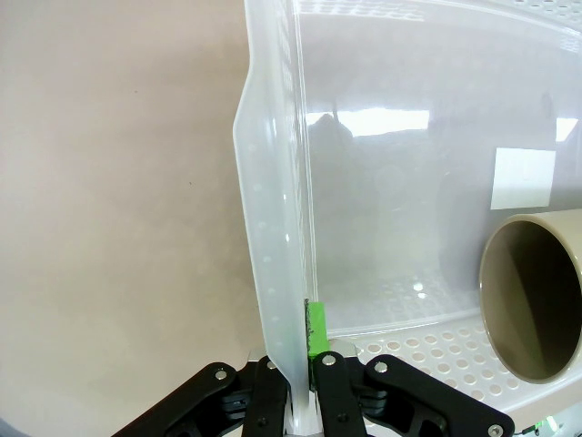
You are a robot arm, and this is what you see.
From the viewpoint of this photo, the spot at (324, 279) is 20 centimetres away.
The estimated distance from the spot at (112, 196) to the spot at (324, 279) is 14 centimetres.
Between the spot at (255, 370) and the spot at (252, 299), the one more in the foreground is the spot at (255, 370).
